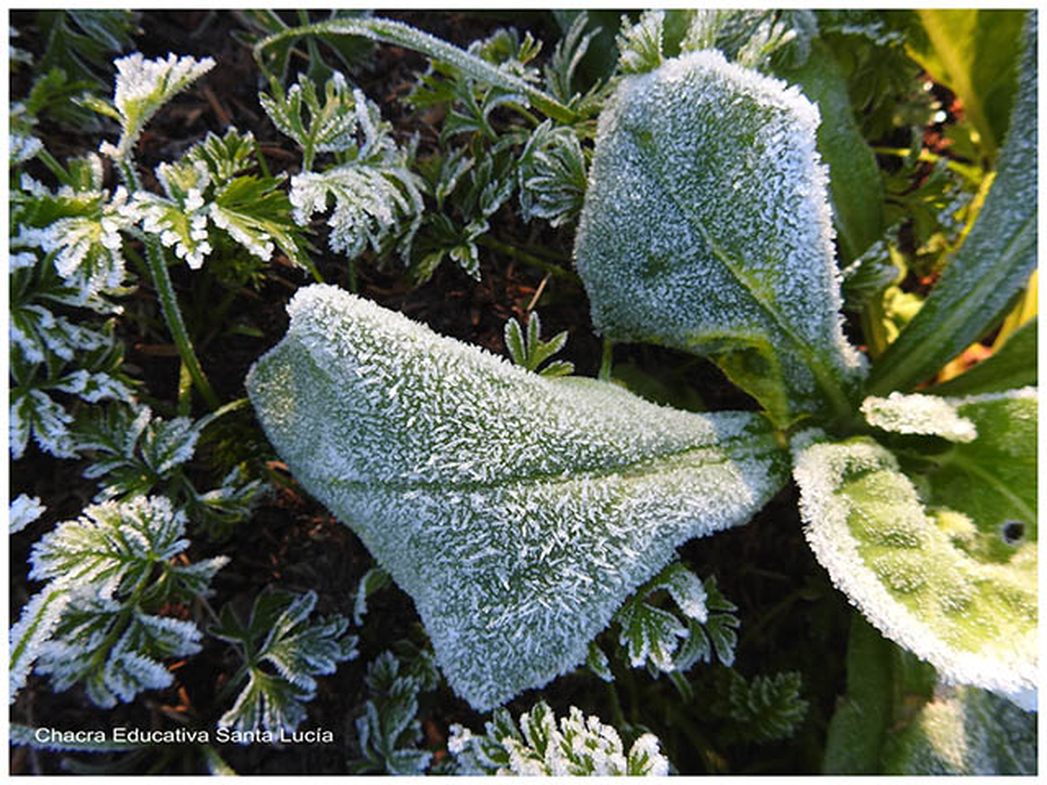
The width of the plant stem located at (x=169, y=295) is 0.3 centimetres.
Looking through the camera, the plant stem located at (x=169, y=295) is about 24.3 centimetres away.
